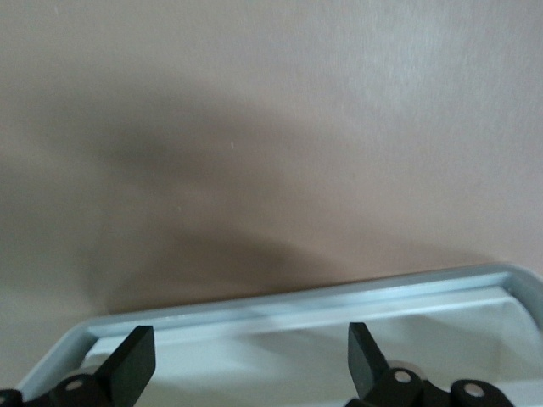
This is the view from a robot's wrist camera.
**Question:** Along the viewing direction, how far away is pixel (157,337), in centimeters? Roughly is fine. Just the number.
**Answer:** 19

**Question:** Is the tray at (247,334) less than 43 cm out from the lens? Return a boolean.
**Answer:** True

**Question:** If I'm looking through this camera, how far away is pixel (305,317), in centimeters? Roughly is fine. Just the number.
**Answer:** 18

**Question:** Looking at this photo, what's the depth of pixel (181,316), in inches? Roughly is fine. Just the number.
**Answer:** 7

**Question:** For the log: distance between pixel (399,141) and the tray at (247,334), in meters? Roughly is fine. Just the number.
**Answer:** 0.13

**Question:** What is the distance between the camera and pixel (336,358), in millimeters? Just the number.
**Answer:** 185

